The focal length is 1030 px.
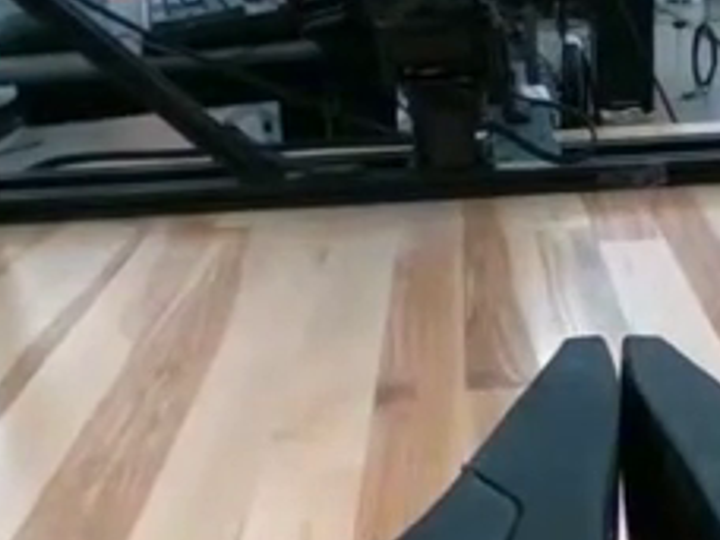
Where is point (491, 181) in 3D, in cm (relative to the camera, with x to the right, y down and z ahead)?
(10.3, -6.9, 79.3)

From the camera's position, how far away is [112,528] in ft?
1.461

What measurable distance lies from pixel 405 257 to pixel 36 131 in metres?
0.599

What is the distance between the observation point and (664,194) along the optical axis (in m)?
0.754

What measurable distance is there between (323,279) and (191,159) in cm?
29.7

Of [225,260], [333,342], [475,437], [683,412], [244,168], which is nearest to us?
[683,412]

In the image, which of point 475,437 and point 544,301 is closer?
point 475,437

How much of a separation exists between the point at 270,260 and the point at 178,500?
28.4 cm

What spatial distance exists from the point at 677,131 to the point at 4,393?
56.3cm

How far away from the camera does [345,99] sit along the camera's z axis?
3.558 ft

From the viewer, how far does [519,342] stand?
55.5 cm

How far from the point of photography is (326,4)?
59.2cm

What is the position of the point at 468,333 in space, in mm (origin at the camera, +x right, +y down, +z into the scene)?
(62, 35, 573)

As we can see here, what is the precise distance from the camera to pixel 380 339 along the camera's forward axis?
583 millimetres

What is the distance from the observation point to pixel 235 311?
0.642 m

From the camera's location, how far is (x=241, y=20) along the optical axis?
1101 mm

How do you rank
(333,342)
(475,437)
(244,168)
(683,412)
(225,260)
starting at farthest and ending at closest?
(244,168)
(225,260)
(333,342)
(475,437)
(683,412)

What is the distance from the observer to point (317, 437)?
0.491 m

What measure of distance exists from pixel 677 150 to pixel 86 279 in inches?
18.22

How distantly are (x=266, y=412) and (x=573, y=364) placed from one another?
0.434 metres

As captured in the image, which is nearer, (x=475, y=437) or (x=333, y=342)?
(x=475, y=437)

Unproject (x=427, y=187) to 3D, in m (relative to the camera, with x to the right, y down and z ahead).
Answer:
(0.055, -0.064, 0.801)
